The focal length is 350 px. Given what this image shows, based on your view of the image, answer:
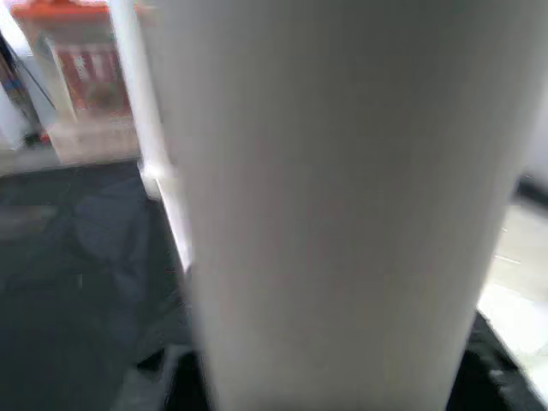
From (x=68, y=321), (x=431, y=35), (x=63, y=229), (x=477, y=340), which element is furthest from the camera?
(x=63, y=229)

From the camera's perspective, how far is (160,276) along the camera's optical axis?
0.340 meters

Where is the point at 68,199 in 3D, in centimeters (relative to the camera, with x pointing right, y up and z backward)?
(-29.1, 0.1, -48.8)

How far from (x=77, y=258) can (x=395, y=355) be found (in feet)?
1.301

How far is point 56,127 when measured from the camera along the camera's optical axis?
89.1 cm

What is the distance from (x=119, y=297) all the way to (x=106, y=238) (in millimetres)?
109

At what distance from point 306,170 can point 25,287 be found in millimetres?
395

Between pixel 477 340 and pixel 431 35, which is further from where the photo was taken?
pixel 477 340

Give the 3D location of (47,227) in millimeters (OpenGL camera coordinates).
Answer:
(-283, -33, -429)

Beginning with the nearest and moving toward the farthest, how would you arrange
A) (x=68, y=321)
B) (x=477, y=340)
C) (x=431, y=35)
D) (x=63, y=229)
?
(x=431, y=35) < (x=477, y=340) < (x=68, y=321) < (x=63, y=229)

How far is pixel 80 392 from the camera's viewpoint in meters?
0.242

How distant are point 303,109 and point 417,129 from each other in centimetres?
1.4

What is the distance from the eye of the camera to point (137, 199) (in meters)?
0.480

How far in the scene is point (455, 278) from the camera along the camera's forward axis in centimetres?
5.2

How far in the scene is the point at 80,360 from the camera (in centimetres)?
26.3

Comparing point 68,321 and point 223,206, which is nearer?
point 223,206

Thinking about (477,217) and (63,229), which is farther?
(63,229)

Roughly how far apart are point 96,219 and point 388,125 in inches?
18.40

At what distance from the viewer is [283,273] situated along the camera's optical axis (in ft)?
0.163

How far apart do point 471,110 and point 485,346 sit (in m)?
0.049

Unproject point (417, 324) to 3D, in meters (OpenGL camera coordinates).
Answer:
(0.022, -0.019, -0.053)

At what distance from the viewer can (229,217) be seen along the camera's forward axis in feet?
0.163

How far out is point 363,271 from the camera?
48 mm
